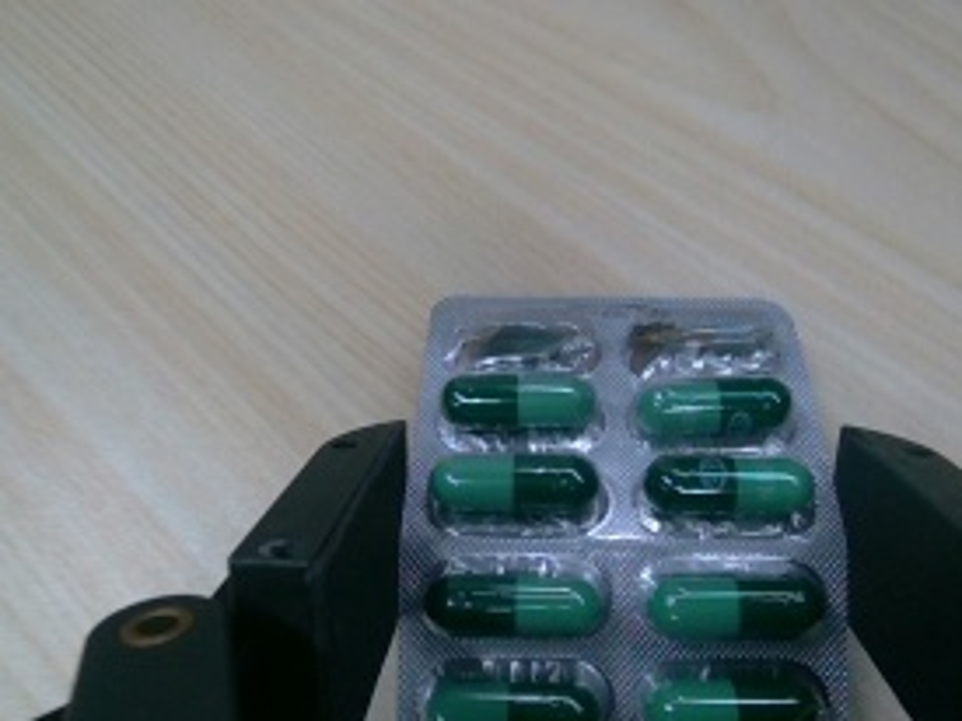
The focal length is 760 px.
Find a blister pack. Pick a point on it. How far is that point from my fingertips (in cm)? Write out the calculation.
Where the fingertips would meet: at (604, 464), depth ≈ 11.2 cm
Blister pack: at (624, 670), depth ≈ 7.8 cm
Ahead = object depth - fingertip depth = 7.8 - 11.2 = -3.4 cm
Right of the fingertips ≈ -0.1 cm
Down from the fingertips ≈ 1.9 cm
Distance = √(ahead² + right² + down²) = √((-3.4)² + (-0.1)² + 1.9²) = 3.9 cm
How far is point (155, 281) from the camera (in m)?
0.134
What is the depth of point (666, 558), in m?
0.082
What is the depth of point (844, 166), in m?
0.143
